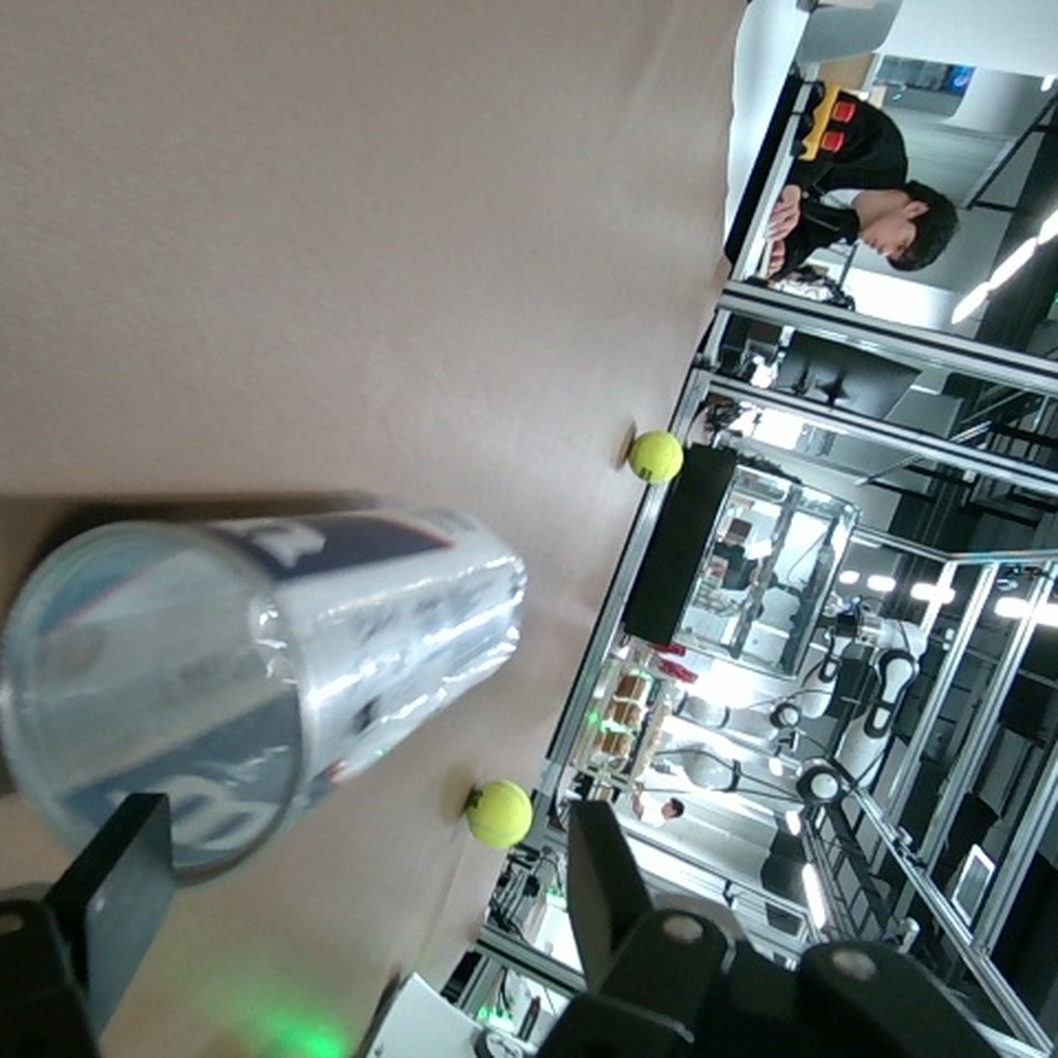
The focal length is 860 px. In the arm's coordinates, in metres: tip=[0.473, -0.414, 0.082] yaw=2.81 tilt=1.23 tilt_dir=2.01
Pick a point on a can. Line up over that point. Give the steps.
Can: pixel (265, 673)
Going straight down, the gripper lands at: (92, 722)
Error right in the image ~ 0.026 m
Error up in the image ~ 0.006 m
Image right, in the arm's axes = (cos(yaw), sin(yaw)) = (cos(2.81), sin(2.81)) = (-0.946, 0.326)
Image up, in the arm's axes = (-sin(yaw), cos(yaw)) = (-0.326, -0.946)
Move = error right * image right + error up * image up = 0.026 * (-0.946, 0.326) + 0.006 * (-0.326, -0.946) = (-0.027, 0.003) m
Target = tip + move = (0.473, -0.414) + (-0.027, 0.003) = (0.446, -0.411) m
Length of the move = sqrt((-0.027)**2 + 0.003**2) = 0.027 m
Lined up before the move (within 0.02 m)? 0.027 >= 0.02, so no
